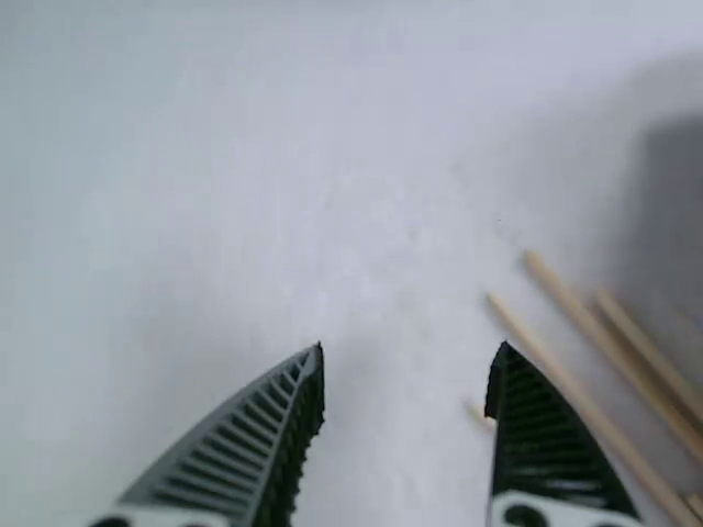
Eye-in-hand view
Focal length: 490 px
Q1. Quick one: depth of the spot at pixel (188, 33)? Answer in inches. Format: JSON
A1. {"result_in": 12.7}

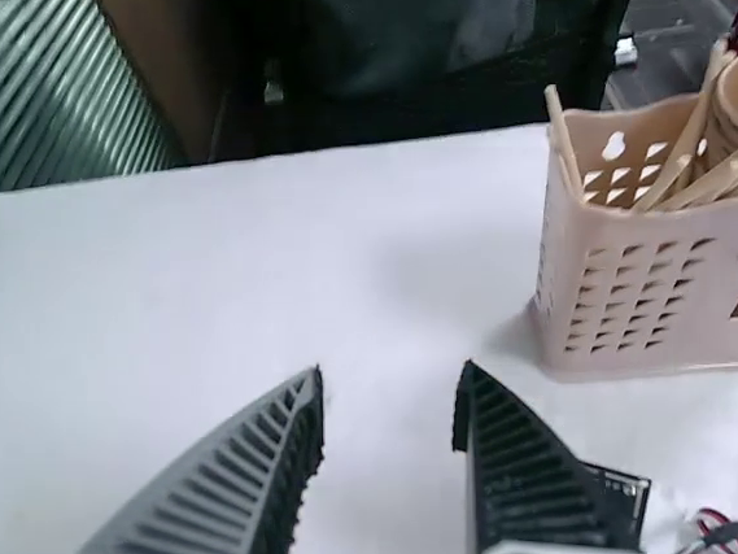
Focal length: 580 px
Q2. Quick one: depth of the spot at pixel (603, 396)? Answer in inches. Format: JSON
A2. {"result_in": 14.5}

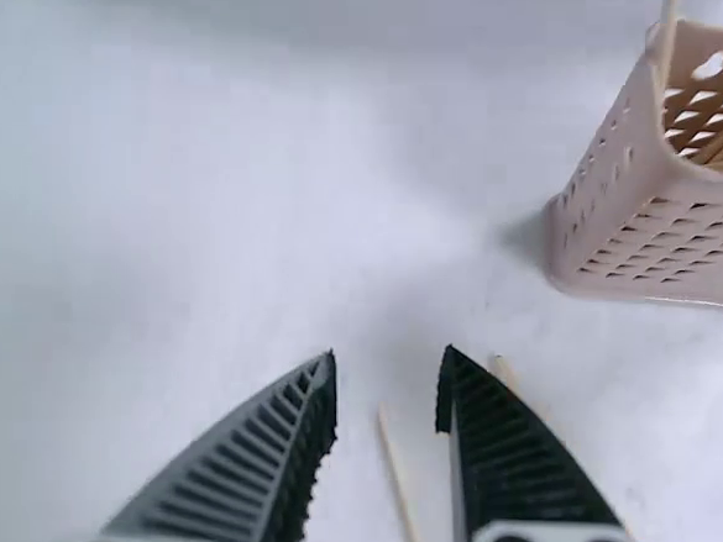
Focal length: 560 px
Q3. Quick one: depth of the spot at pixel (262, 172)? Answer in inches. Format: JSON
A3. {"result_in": 15.5}

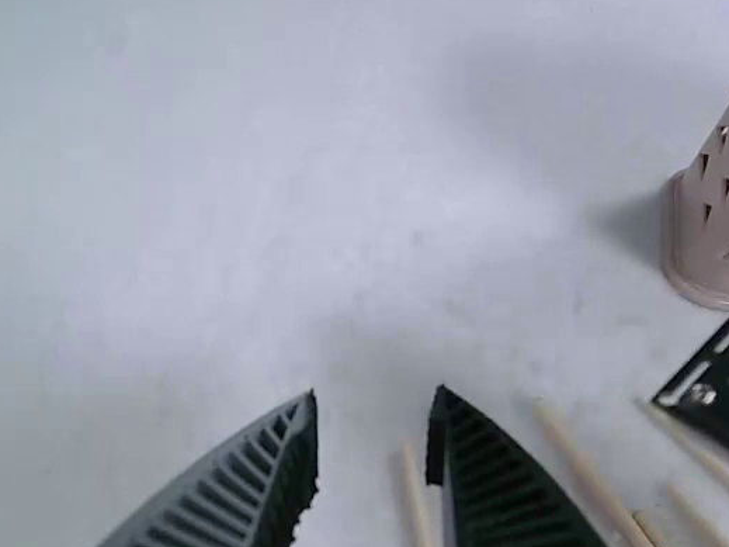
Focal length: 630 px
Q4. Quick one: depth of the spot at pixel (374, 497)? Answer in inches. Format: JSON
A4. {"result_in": 8.8}

